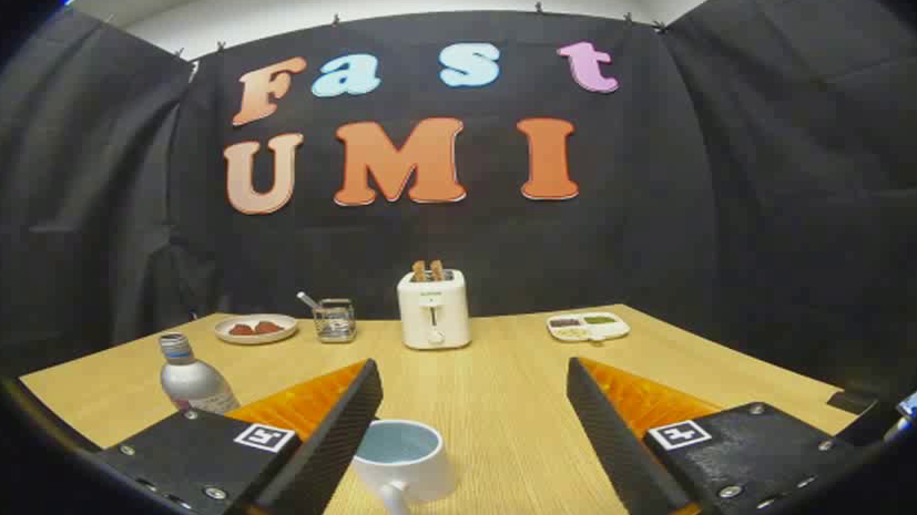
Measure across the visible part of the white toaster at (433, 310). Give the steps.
Actual size: about 11.7 cm
Opposite edges: (401, 313), (466, 307)
Size in pixels = sqrt((466 - 401)^2 + (313 - 307)^2) = 65 px
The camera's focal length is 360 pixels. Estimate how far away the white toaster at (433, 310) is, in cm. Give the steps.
Distance from the camera = focal length * actual size / size in pixels = 360 * 11.7 / 65 = 64.8 cm
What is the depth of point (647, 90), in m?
0.90
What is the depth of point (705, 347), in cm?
49.2
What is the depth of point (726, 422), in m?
0.07
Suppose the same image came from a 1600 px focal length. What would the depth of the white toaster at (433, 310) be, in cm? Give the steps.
Distance from the camera = focal length * actual size / size in pixels = 1600 * 11.7 / 65 = 288.0 cm
